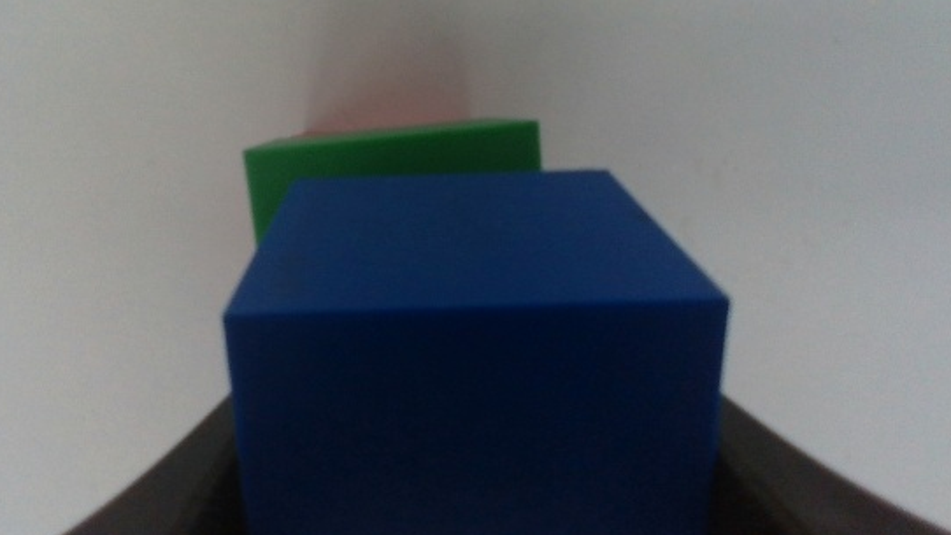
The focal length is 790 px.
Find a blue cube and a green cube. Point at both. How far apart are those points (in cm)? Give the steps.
Blue cube: pixel (472, 355), depth ≈ 9.1 cm
Green cube: pixel (395, 162), depth ≈ 15.0 cm
Gap across the image ≈ 3.0 cm
Depth gap = 15.0 − 9.1 = 5.9 cm
Total distance = √(gap across the image² + depth gap²) = √(3.0² + 5.9²) = 6.6 cm
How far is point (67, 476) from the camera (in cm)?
24.3
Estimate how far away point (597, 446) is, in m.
0.10
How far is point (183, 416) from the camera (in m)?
0.24
